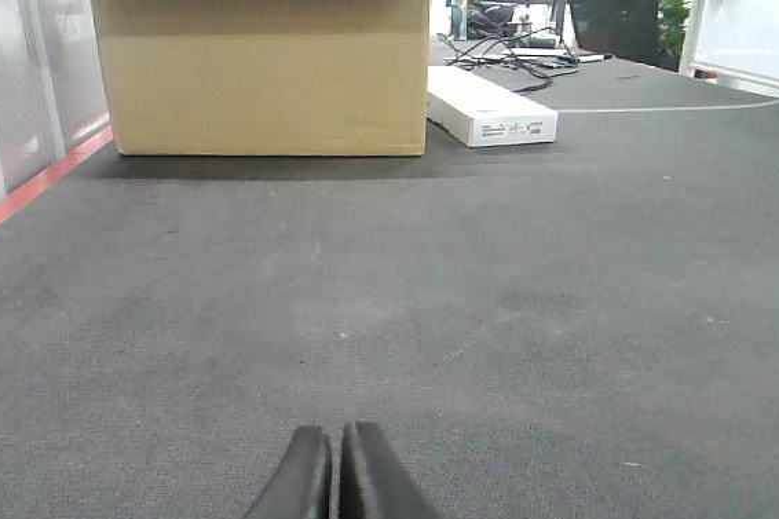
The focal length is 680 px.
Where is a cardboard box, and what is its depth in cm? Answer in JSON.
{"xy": [207, 76], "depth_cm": 92.8}
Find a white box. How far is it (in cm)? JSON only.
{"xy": [485, 116], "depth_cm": 101.2}
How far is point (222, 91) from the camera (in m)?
0.94
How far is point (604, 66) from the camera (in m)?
1.80
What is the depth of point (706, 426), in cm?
39.1
